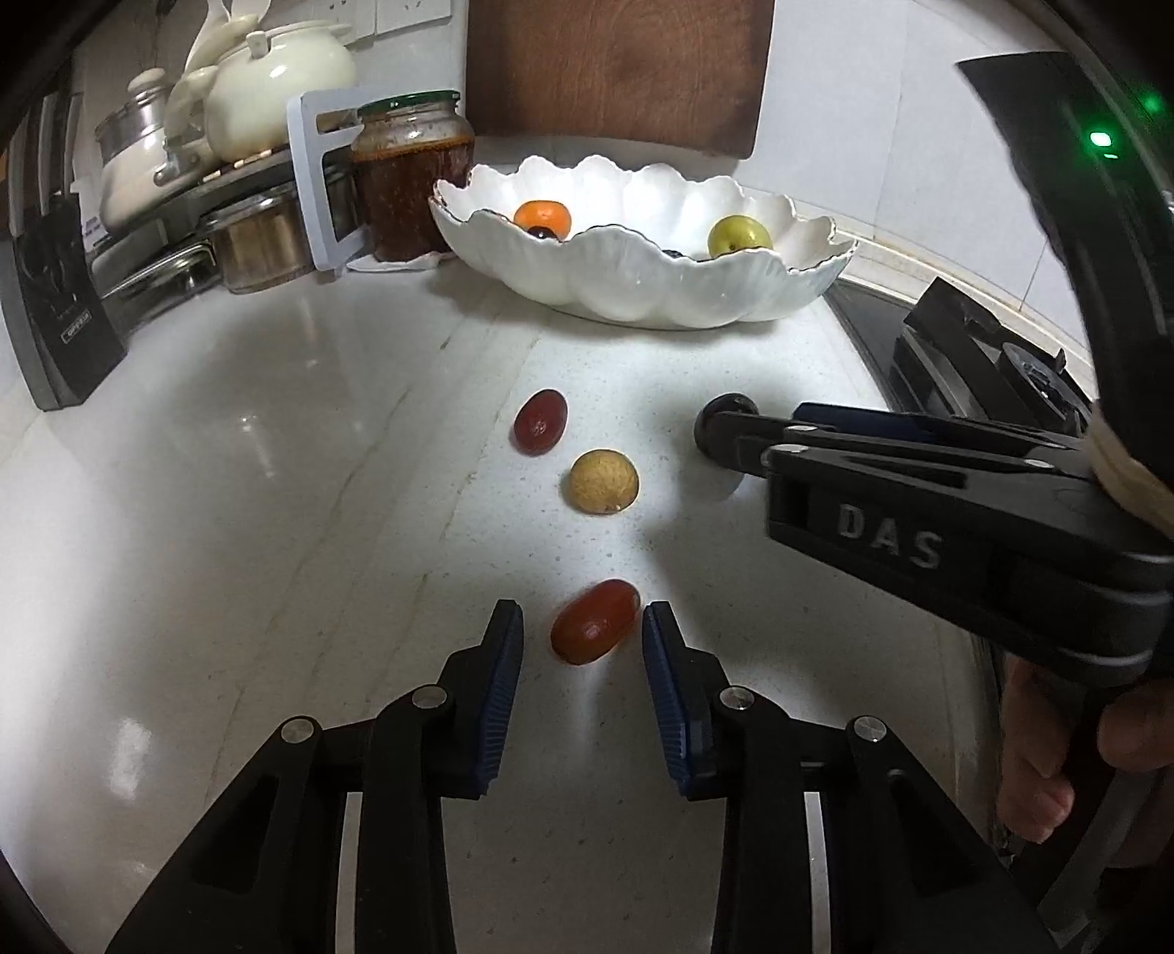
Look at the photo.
Q1. If someone said the red oblong fruit located at (605, 614) is nearer the camera than the sauce jar, would they be right or wrong?
A1. Right.

Q2. Reading the picture like a line of English text, which of the red oblong fruit located at (605, 614) or the sauce jar would you reach last?
A2. The red oblong fruit.

Q3. Would `dist(the sauce jar) < dist(the red oblong fruit located at (605, 614))` evaluate to true, with dist measured from the camera?
A3. No.

Q4. If the sauce jar and the red oblong fruit located at (605, 614) got mixed up and traded places, where would the sauce jar sit relative to the red oblong fruit located at (605, 614) afterward, left or right?
A4. Right.

